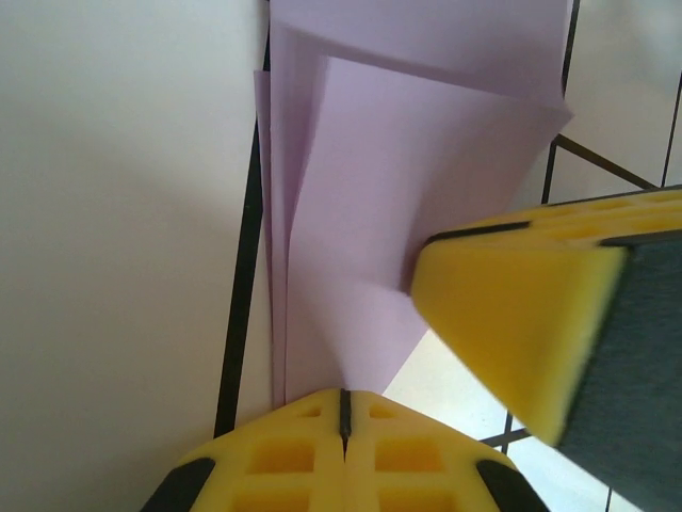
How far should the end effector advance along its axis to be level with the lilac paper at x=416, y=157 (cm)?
Roughly 3.2 cm
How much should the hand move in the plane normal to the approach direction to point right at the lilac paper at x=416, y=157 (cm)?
Right: 1.7 cm / up: 4.9 cm
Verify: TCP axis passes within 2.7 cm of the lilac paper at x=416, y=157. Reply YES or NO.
NO
